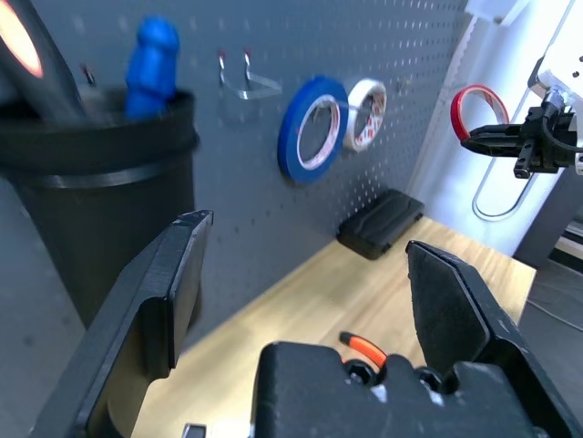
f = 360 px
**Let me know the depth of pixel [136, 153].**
131 millimeters

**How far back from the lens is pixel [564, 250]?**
1536 millimeters

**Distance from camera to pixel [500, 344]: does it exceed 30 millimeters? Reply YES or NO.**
YES

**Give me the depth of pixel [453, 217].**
1001 millimeters

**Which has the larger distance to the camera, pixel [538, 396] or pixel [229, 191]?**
pixel [229, 191]

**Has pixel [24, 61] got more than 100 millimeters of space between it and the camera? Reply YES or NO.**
YES

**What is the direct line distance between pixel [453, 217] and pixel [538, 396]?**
1019 millimeters

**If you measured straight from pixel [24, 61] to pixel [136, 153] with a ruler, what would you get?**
69 millimeters

